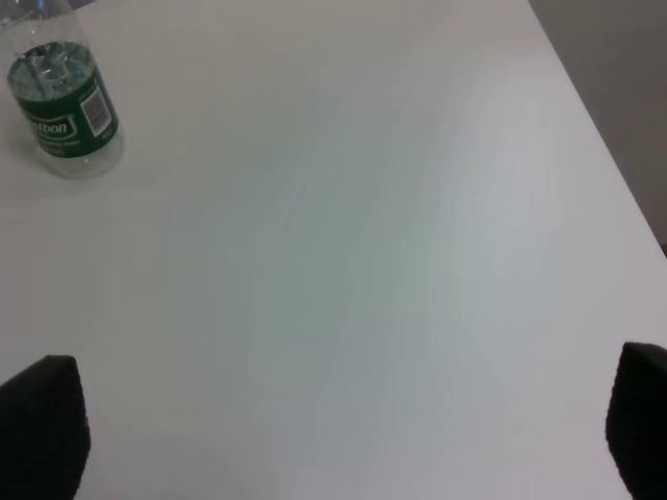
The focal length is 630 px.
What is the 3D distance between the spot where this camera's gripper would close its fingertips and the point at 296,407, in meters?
0.241

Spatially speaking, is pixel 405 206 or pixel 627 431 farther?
pixel 405 206

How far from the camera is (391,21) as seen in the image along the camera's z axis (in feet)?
1.876

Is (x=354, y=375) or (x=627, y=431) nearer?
(x=627, y=431)

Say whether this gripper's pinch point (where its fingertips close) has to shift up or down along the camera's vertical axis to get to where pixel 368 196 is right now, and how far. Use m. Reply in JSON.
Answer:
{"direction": "up", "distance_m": 0.072}

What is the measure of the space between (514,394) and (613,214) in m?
0.160

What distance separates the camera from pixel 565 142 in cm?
47.7

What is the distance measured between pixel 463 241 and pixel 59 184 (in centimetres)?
28.9

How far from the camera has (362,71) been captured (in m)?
0.530

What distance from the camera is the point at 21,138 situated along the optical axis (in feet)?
1.591

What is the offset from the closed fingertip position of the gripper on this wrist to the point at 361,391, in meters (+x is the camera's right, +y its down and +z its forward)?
(0.013, 0.048, 0.239)

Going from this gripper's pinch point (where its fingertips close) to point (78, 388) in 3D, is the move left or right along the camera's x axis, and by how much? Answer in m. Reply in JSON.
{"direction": "left", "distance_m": 0.052}

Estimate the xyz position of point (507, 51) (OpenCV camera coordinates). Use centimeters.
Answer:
(15.1, -17.4, 54.3)

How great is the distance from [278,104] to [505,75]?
190 mm

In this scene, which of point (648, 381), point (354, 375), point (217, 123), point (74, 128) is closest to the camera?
point (648, 381)

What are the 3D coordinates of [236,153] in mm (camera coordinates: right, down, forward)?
(-71, -76, 473)

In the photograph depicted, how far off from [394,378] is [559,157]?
22.1 centimetres

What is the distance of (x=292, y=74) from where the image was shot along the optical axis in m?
0.529

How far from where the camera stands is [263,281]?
404 mm

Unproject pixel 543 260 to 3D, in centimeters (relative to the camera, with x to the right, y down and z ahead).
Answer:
(13.9, 0.5, 41.2)

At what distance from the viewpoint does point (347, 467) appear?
333 mm

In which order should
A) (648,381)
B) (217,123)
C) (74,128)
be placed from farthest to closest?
1. (217,123)
2. (74,128)
3. (648,381)

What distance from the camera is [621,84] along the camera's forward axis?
79.5cm

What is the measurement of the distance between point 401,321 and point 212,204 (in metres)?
0.159

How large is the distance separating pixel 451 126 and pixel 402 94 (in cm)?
5.2

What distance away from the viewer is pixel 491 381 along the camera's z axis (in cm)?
36.2
